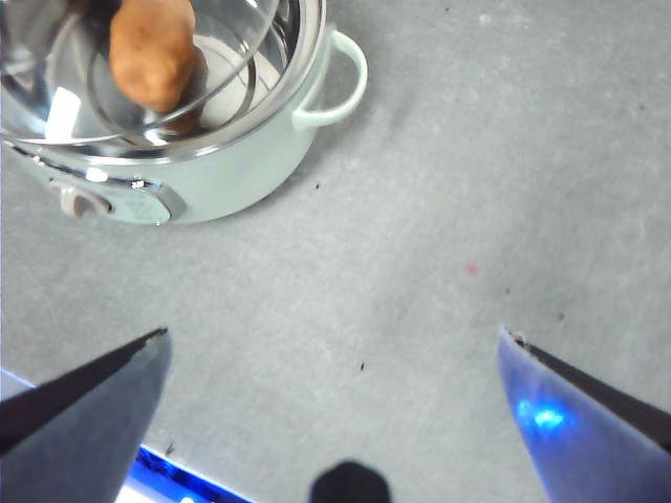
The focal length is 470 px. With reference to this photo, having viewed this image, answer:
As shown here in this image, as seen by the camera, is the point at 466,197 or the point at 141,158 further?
the point at 466,197

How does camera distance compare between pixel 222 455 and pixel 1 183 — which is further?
pixel 1 183

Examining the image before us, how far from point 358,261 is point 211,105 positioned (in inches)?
7.36

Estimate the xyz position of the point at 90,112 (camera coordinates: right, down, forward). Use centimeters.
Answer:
(-18.6, -10.1, 35.0)

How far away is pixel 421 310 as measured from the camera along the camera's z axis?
42.0cm

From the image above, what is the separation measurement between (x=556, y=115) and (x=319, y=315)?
1.033ft

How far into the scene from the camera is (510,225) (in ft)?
1.470

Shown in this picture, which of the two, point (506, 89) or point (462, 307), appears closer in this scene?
point (462, 307)

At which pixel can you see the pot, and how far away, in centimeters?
[225,178], 32.9 centimeters

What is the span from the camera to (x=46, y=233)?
0.400 meters

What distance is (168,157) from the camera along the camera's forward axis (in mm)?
285

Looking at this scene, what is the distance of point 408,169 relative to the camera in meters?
0.451

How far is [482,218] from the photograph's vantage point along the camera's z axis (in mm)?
447

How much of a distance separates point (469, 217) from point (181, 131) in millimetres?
266

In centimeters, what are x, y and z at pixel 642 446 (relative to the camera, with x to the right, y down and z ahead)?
(3.8, 2.5, 6.0)

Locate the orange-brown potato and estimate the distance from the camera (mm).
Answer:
(153,47), 327 mm

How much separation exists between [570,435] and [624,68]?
0.545 m

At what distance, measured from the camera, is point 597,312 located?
0.437m

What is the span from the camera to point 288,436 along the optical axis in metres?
0.081
